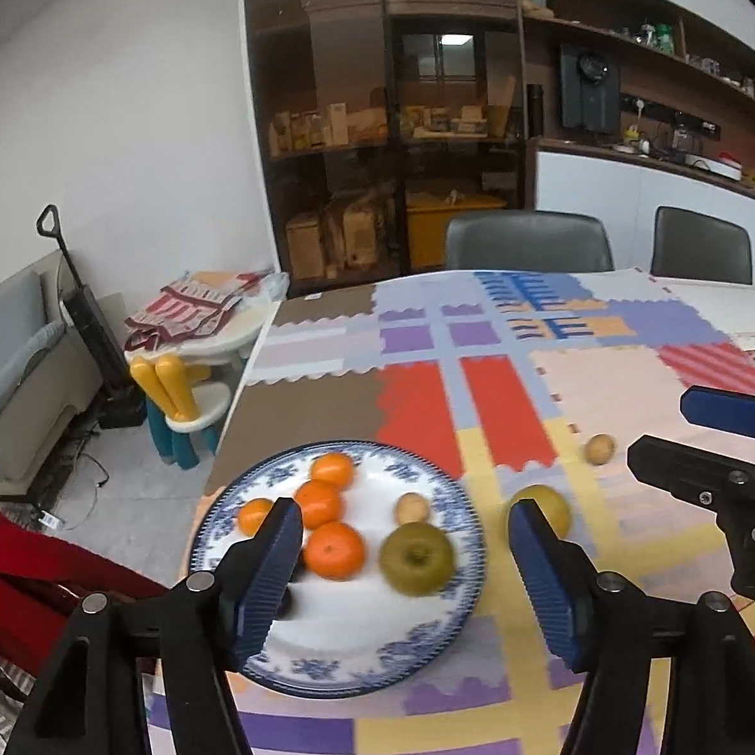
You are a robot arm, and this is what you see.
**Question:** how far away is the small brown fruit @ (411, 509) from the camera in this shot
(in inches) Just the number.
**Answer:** 10.6

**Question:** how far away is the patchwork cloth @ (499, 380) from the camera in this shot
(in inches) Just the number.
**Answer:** 16.5

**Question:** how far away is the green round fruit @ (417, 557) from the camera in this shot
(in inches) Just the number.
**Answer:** 8.5

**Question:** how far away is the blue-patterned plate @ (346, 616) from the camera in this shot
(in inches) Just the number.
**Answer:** 8.9

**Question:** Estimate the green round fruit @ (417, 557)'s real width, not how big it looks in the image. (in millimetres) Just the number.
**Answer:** 45

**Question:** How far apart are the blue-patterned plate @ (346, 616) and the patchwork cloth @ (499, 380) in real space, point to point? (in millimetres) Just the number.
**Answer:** 290

